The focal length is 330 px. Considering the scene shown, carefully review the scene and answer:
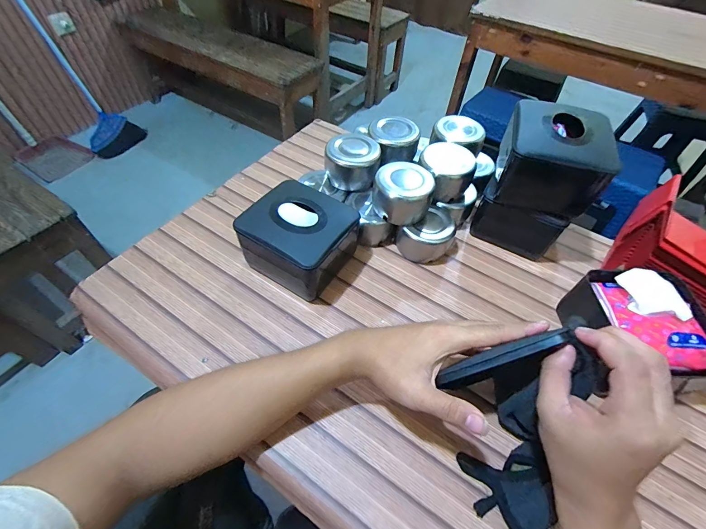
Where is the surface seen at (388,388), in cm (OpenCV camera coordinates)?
(3.0, 10.6, 28.5)

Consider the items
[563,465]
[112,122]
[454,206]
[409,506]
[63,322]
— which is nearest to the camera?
[563,465]

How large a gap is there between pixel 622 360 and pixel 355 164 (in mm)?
369

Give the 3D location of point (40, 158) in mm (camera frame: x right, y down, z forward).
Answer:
(-1720, -586, 1822)

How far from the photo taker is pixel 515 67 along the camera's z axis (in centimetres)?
160.0

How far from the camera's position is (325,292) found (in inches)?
17.52

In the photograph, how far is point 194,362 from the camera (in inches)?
15.37

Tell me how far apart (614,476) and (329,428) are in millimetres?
242

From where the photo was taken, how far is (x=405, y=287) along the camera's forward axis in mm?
468

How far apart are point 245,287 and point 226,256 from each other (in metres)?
0.062

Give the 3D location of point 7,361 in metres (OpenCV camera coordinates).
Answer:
(-1.098, 0.308, 1.055)

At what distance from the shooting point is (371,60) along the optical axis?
199.7 cm

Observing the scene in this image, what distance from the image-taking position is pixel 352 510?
31.0cm

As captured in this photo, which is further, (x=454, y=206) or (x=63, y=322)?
(x=63, y=322)

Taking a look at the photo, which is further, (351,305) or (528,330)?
(351,305)

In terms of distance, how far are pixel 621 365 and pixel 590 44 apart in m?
1.324

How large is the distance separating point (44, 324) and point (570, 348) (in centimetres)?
139.2

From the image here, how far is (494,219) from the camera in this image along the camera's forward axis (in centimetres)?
55.3

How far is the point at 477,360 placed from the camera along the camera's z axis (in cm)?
28.1

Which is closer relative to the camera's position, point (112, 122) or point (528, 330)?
point (528, 330)

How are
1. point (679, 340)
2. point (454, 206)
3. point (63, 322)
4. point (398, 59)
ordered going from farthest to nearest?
point (398, 59), point (63, 322), point (454, 206), point (679, 340)

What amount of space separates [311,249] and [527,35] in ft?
4.100

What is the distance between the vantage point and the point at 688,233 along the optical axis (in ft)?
1.303
